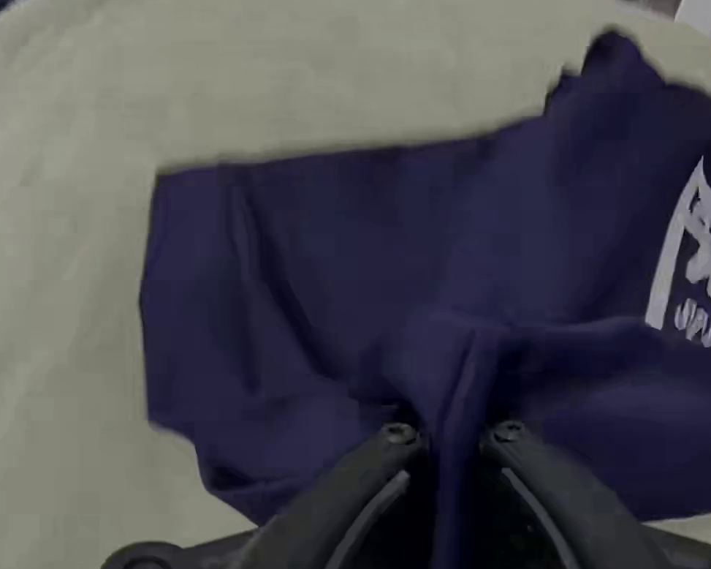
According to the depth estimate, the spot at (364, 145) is 29 centimeters from the camera.
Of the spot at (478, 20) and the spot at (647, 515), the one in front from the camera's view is the spot at (647, 515).
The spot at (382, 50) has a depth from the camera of 40 centimeters.
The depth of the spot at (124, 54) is 41 centimeters.
